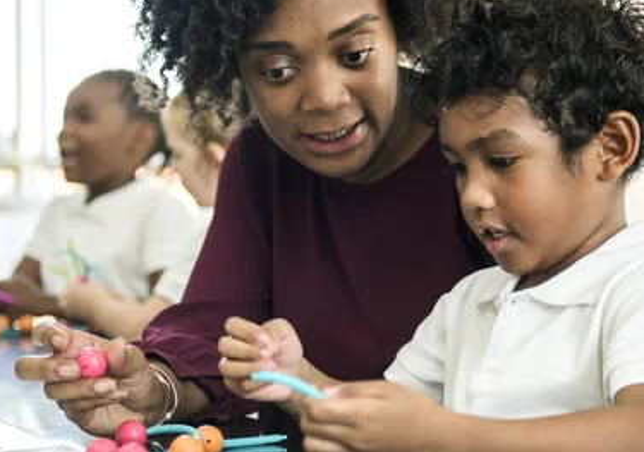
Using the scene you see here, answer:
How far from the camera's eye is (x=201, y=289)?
4.87 ft

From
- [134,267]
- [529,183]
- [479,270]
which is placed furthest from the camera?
[134,267]

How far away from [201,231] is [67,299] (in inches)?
14.4

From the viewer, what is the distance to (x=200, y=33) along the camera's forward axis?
138 centimetres

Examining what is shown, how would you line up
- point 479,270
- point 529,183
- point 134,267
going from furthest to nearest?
point 134,267 → point 479,270 → point 529,183

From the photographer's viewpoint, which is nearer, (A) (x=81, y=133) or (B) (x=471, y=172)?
(B) (x=471, y=172)

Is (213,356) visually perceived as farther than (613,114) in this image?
Yes

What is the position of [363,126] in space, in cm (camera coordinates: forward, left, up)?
(130, -4, 10)

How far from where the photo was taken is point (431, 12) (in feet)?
4.56

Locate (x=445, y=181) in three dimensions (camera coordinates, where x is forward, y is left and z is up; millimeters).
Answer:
(1422, -133, 48)

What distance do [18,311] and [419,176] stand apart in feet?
4.36

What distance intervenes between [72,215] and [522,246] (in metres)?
2.08

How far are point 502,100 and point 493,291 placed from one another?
178mm

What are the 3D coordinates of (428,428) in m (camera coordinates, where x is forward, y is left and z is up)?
(0.78, -0.06, -0.12)

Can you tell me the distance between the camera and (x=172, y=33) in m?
1.45

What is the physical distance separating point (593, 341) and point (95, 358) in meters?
0.40

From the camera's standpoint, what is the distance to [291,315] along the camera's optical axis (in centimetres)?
147

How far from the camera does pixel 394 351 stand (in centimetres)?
140

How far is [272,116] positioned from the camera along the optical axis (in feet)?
4.27

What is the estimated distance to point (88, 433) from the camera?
3.73ft

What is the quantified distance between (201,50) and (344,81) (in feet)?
0.70

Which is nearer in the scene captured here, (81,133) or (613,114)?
(613,114)

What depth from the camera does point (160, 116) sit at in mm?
3174
